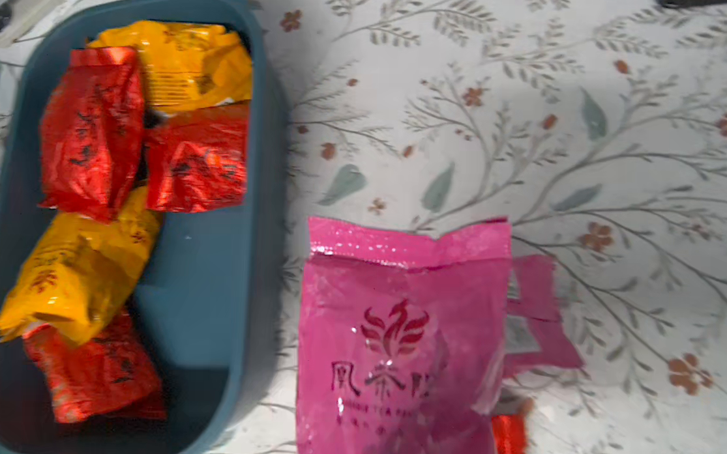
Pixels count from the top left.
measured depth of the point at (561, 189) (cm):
24.9
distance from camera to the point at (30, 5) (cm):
37.2
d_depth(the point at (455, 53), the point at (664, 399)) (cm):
7.3
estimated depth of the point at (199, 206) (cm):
29.2
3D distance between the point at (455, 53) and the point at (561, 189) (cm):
10.7
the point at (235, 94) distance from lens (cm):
29.0
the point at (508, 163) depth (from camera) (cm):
26.1
